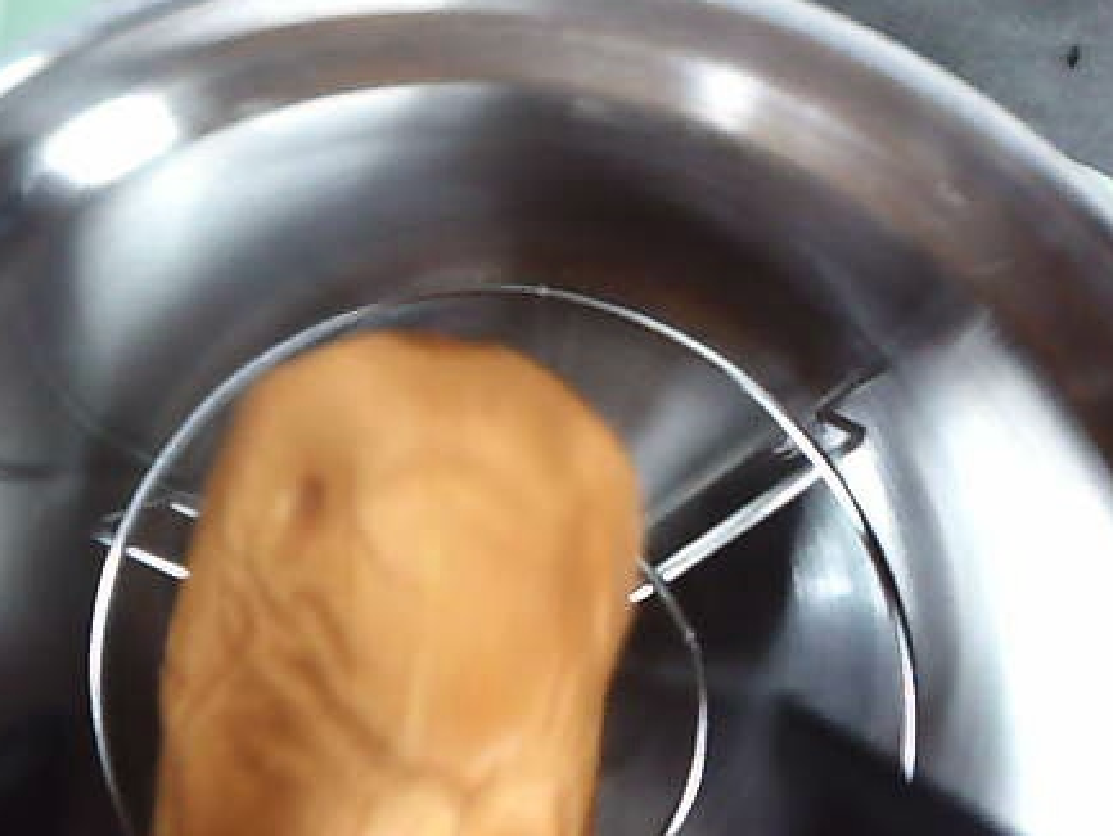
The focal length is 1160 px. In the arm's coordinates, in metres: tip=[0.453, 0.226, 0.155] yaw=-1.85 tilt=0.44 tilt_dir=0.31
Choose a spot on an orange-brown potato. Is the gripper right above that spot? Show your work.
Orange-brown potato: pixel (386, 698)
Going straight down, the gripper lands at: (428, 743)
Gap right in the picture ≈ 0.001 m
Gap up in the picture ≈ 0.009 m
Picture right, in the arm's axes = (cos(yaw), sin(yaw)) = (cos(-1.85), sin(-1.85)) = (-0.276, -0.961)
Picture up, in the arm's axes = (-sin(yaw), cos(yaw)) = (0.961, -0.276)
Move = gap right × picture right + gap up × picture up = 0.001 × (-0.276, -0.961) + 0.009 × (0.961, -0.276) = (0.008, -0.003) m
Target = tip + move = (0.453, 0.226) + (0.008, -0.003) = (0.461, 0.223) m
Distance to move = √(0.008² + (-0.003)²) = 0.009 m
Lined up (within 0.02 m)? 0.009 < 0.02, so yes
